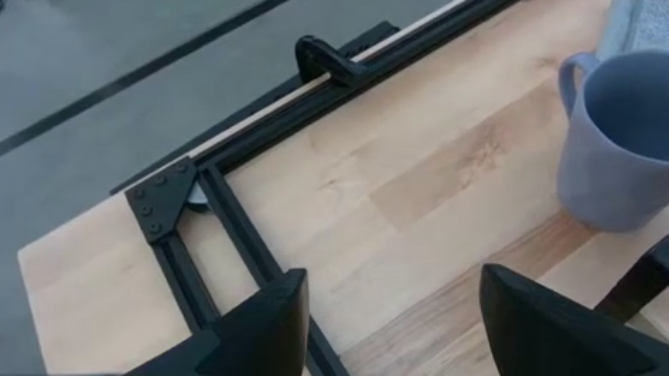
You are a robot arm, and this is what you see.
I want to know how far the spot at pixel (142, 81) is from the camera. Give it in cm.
About 179.3cm.

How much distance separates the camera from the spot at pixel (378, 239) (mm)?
352mm.

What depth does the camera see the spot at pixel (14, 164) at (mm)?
About 1663mm from the camera.

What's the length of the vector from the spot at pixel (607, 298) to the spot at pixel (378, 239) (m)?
~0.199m

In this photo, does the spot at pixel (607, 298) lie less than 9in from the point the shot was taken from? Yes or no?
Yes.

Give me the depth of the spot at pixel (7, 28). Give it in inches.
Close to 84.0in.

